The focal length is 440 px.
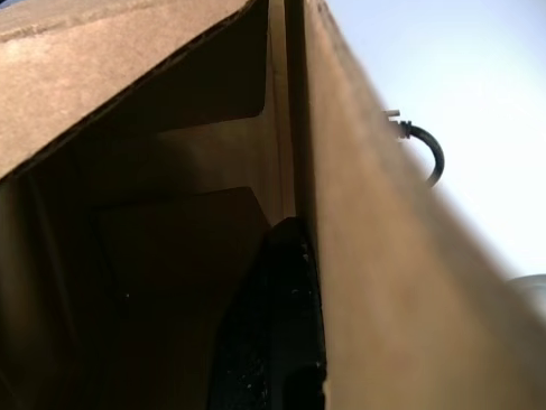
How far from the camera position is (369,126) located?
57 millimetres

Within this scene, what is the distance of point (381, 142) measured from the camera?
0.183ft

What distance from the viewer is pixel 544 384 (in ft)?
0.128

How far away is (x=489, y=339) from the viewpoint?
0.041m

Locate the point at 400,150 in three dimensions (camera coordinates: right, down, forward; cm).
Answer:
(1.6, -0.7, 5.6)

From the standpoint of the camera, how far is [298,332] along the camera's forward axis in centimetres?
6.4

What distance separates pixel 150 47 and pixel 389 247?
0.038 meters

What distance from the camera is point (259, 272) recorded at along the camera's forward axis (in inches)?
2.99

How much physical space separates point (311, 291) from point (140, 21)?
4.5cm

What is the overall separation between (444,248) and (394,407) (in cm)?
2.3

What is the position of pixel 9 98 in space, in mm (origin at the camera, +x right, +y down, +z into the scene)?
(-32, -13, 52)

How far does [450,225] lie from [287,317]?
28 mm

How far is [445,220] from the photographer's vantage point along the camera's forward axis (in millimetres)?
50

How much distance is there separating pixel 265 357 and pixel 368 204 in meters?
0.026

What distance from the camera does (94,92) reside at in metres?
0.052

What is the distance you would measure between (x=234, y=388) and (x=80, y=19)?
2.06 inches

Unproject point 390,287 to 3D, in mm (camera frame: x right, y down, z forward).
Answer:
(14, 10, 54)

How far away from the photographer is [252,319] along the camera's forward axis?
0.067m
